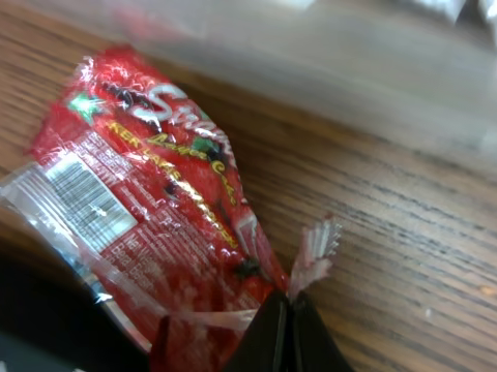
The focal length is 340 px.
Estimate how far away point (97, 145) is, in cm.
10.9
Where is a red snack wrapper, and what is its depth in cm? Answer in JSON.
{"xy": [127, 190], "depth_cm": 11.1}
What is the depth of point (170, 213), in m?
0.112
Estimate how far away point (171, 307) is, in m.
0.112
